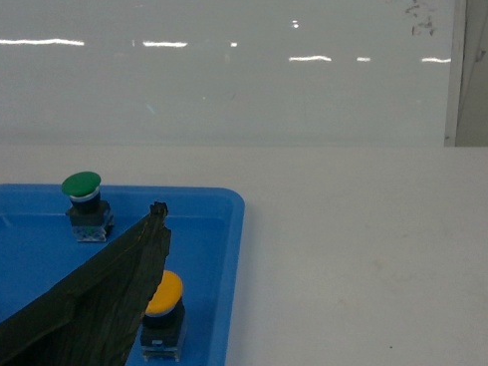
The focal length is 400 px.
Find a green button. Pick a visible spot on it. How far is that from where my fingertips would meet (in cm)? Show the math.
Where the fingertips would meet: at (331, 228), depth: about 10.1 cm
Green button: at (83, 187), depth: about 41.2 cm
Forward = object depth - fingertip depth = 41.2 - 10.1 = 31.1 cm
Right of the fingertips: about -22.9 cm
Down from the fingertips: about 2.9 cm
Total distance = sqrt(forward^2 + right^2 + down^2) = sqrt(31.1^2 + (-22.9)^2 + 2.9^2) = 38.7 cm
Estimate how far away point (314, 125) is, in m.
0.664
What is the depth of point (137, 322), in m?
0.087
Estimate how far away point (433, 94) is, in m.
0.666
